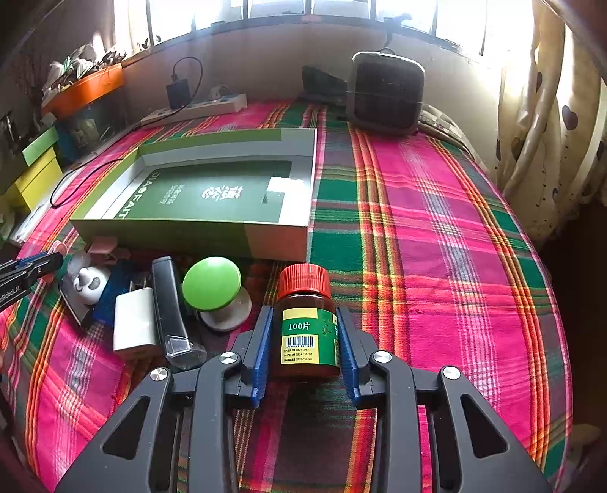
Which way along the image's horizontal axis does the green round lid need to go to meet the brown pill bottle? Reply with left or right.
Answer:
right
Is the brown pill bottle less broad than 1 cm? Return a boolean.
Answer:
false
